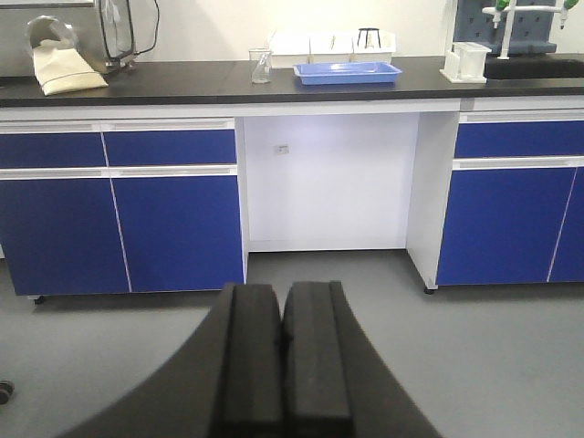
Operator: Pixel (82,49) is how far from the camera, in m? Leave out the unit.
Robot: 1.399
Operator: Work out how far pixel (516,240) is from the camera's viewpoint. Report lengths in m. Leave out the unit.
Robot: 1.476
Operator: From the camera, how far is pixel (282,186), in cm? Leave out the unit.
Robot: 177.2
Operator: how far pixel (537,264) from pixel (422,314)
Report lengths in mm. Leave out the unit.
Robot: 420
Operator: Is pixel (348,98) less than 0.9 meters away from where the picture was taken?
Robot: no
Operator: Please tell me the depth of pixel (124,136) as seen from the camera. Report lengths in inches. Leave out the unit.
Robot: 52.2
